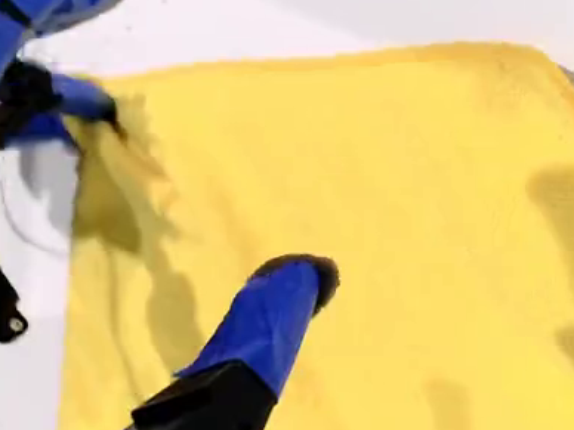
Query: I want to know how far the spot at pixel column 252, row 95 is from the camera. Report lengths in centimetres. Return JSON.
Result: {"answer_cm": 30.5}
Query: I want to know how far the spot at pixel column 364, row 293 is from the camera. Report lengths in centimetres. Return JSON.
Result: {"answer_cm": 27.0}
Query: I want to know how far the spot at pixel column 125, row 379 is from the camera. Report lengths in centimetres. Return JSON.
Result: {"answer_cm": 39.0}
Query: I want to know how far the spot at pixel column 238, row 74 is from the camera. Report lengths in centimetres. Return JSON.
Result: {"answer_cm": 31.0}
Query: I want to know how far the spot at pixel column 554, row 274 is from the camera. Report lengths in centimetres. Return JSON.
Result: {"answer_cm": 21.1}
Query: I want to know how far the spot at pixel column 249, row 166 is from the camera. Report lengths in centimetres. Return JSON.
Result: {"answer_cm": 30.9}
